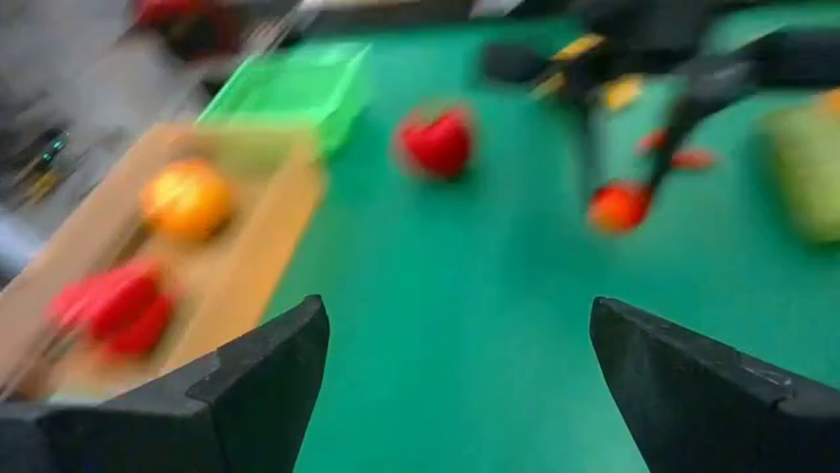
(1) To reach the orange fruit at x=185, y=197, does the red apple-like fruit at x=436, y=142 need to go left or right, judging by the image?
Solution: left
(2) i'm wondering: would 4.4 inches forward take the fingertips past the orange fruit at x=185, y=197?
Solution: no
